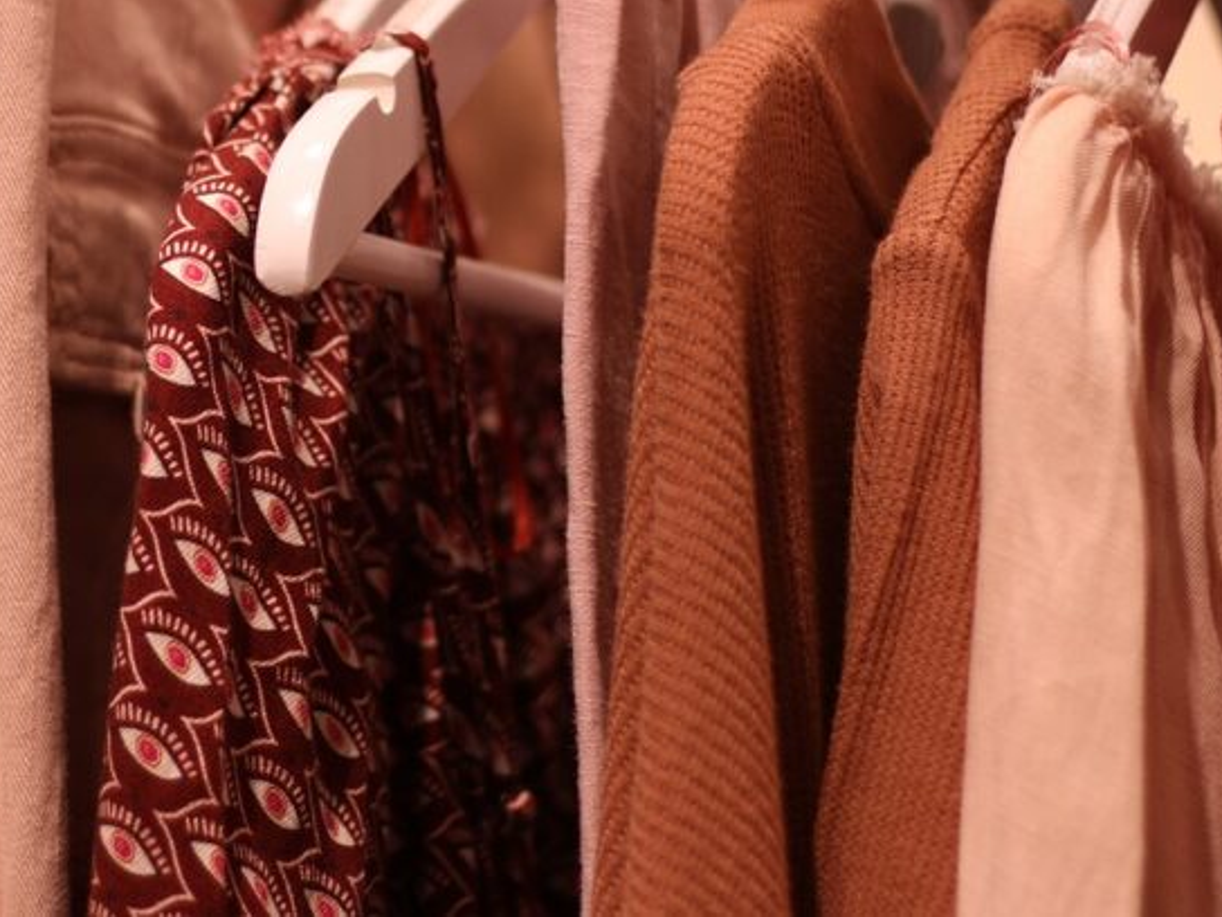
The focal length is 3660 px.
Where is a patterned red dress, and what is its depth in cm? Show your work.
Position in the image: (333, 574)
Opposite edges: (297, 30), (360, 906)
Apparent size = √((360 - 297)² + (906 - 30)²) = 878 px
Physical size ≈ 22.6 cm
Depth = focal length × physical size / apparent size = 3660 × 22.6 / 878 = 94.2 cm
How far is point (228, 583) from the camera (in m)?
0.903
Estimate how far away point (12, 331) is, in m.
0.928
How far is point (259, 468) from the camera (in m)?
0.923
